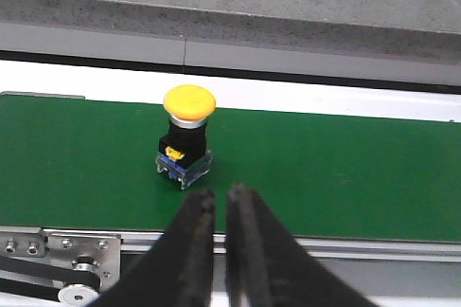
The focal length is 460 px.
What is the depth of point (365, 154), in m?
0.42
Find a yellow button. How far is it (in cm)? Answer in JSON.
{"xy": [187, 101], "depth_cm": 33.1}
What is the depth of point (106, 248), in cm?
32.9
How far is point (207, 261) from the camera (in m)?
0.09
